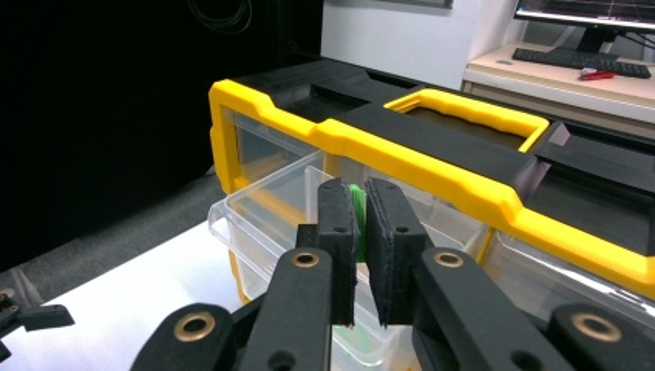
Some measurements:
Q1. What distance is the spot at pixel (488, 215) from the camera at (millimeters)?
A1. roughly 169 millimeters

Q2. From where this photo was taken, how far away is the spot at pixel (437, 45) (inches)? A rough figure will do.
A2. roughly 48 inches

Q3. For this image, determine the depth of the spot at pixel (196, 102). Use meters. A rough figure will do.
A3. roughly 1.40 meters

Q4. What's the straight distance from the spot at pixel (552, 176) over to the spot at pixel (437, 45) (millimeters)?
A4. roughly 1179 millimeters

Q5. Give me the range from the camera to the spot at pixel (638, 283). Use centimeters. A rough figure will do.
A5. roughly 14 centimeters

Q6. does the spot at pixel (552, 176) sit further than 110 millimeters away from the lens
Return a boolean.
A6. true

